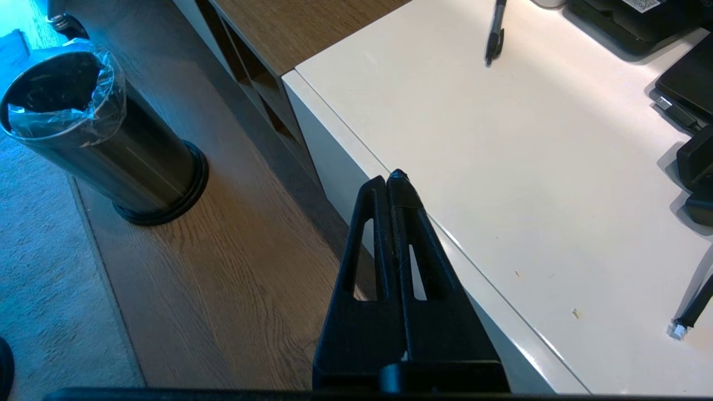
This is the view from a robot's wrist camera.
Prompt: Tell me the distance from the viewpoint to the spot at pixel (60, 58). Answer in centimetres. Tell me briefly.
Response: 61.3 cm, roughly.

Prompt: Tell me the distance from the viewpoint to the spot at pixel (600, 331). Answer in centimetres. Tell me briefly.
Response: 25.2 cm, roughly.

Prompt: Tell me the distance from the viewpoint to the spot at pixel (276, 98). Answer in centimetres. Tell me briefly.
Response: 55.8 cm, roughly.

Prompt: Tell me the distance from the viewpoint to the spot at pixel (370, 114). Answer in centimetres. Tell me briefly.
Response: 35.6 cm, roughly.

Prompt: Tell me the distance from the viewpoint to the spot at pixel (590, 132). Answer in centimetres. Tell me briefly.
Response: 32.4 cm, roughly.

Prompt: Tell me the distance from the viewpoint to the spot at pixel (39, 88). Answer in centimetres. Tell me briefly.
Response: 62.8 cm, roughly.

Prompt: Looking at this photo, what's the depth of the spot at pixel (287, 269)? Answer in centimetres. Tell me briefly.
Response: Estimated at 72.3 cm.

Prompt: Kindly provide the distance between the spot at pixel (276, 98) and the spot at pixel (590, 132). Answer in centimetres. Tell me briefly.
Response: About 42.4 cm apart.

